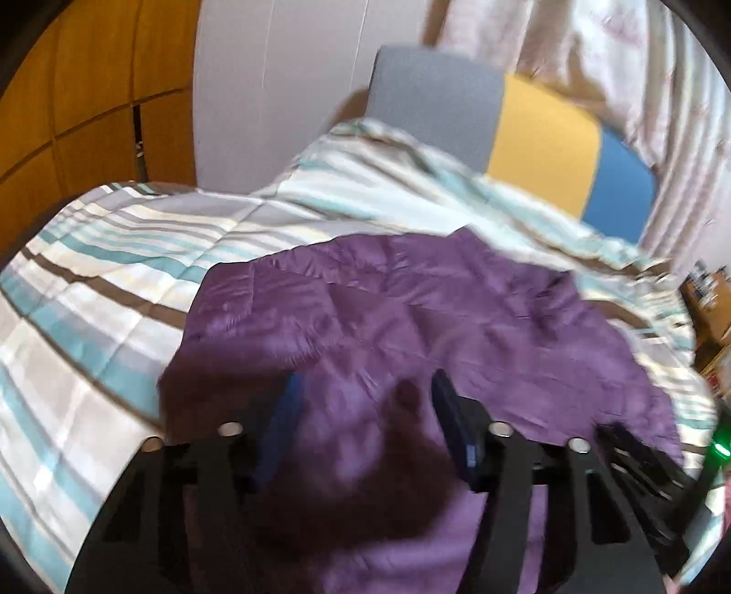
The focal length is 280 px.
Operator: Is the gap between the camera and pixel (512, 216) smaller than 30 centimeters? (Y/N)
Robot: N
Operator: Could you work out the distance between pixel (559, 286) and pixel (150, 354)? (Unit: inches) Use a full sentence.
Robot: The distance separating pixel (559, 286) and pixel (150, 354) is roughly 16.2 inches.
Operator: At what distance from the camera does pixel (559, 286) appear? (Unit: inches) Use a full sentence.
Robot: Seen from the camera, pixel (559, 286) lies at a depth of 10.8 inches.
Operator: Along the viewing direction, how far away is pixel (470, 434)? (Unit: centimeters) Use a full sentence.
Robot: Pixel (470, 434) appears at a camera distance of 7.5 centimeters.
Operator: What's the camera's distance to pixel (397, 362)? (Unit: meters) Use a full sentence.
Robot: The distance from the camera to pixel (397, 362) is 0.172 meters.
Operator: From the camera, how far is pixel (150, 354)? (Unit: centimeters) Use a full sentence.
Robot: The estimated depth of pixel (150, 354) from the camera is 16.9 centimeters.
